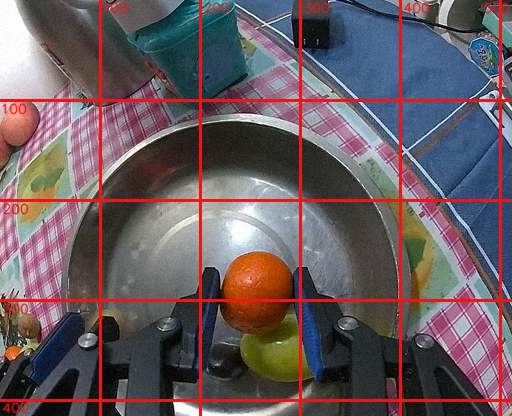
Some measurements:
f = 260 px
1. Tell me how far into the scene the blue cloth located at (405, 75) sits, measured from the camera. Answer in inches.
About 8.0 in.
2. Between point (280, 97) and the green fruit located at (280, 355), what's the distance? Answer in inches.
About 7.8 in.
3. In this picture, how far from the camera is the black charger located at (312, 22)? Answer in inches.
About 8.0 in.
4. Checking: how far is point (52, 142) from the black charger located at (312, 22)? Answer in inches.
About 13.6 in.
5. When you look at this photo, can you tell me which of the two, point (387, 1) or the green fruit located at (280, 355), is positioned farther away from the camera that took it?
Point (387, 1).
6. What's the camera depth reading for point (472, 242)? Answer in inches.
About 5.7 in.
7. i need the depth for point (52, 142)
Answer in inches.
About 10.6 in.
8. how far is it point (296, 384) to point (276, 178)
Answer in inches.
About 5.5 in.
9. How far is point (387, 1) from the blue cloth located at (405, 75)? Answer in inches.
About 7.2 in.
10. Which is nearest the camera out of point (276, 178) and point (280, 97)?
Point (276, 178).
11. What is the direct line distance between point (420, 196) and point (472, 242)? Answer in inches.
About 2.2 in.
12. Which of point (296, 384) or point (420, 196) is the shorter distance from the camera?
Point (296, 384).
